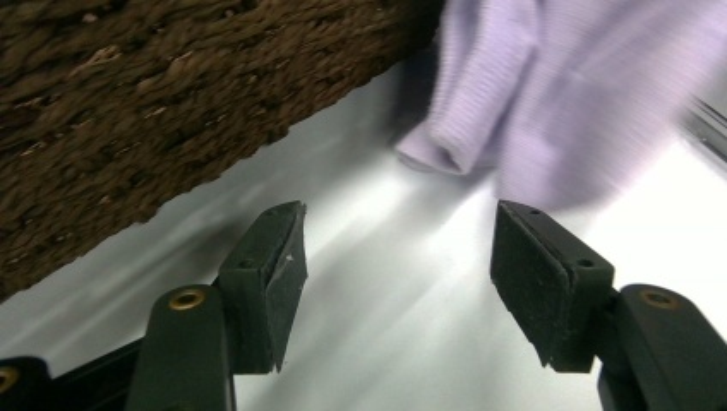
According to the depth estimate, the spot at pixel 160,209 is 12.6 centimeters from the camera.
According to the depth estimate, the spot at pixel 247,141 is 12.4 centimeters from the camera.
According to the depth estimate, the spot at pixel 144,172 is 10.8 centimeters from the camera.
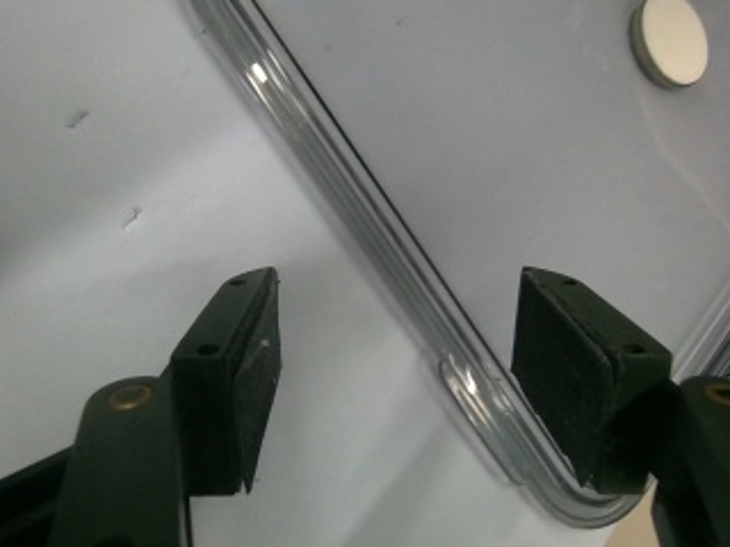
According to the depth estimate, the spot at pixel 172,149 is 10.6 centimeters from the camera.
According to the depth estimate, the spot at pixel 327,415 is 11.5 centimeters from the camera.
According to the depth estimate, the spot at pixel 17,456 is 8.9 centimeters from the camera.
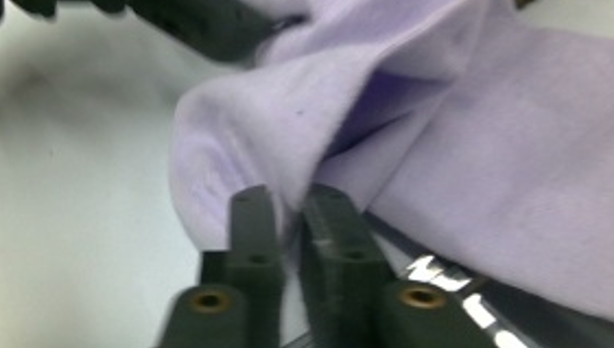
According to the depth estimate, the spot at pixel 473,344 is 6.0 centimeters from the camera.
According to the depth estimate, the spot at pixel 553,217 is 11.2 centimeters from the camera.
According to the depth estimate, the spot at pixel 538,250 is 10.7 centimeters from the camera.
